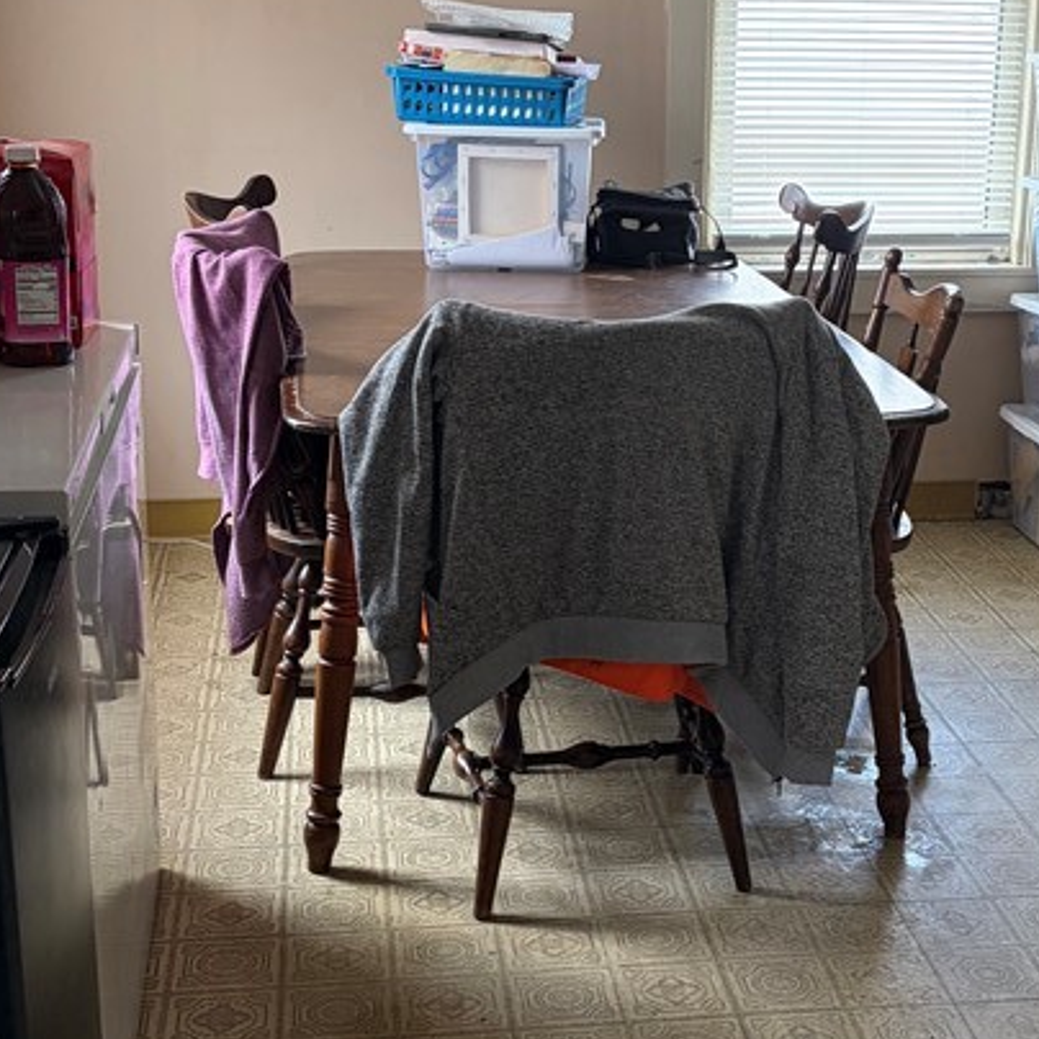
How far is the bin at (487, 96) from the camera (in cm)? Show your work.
Edge pixels: (391, 93), (586, 106)
True size ≈ 40.0 cm
Size in pixels = √((586 - 391)² + (106 - 93)²) = 195 px
Focal length ≈ 1980 px
Distance = focal length · true size / size in pixels = 1980 · 40.0 / 195 = 406.2 cm
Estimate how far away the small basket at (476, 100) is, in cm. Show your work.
Edge pixels: (391, 93), (586, 106)
True size ≈ 40.0 cm
Size in pixels = √((586 - 391)² + (106 - 93)²) = 195 px
Distance = focal length · true size / size in pixels = 1980 · 40.0 / 195 = 406.2 cm
